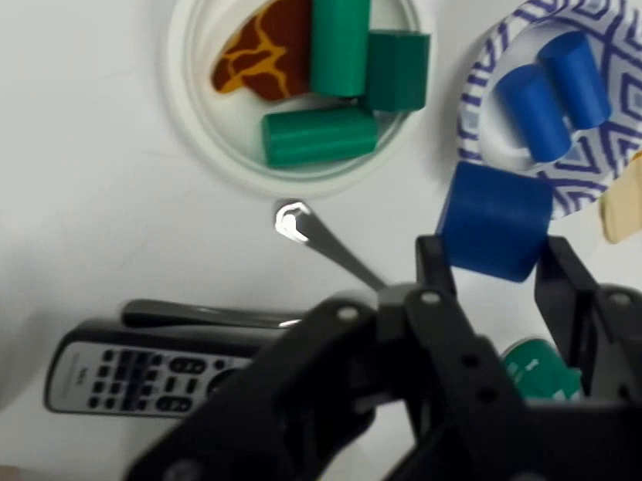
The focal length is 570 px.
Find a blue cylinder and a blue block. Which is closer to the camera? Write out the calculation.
Blue cylinder: pixel (524, 92), depth ≈ 35.1 cm
Blue block: pixel (494, 225), depth ≈ 16.5 cm
Depths: 16.5 < 35.1
Closer: blue block
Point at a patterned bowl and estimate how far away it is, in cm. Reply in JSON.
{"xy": [583, 7], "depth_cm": 32.9}
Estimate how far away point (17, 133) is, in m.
0.278
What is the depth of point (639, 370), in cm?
9.5
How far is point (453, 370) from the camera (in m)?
0.094
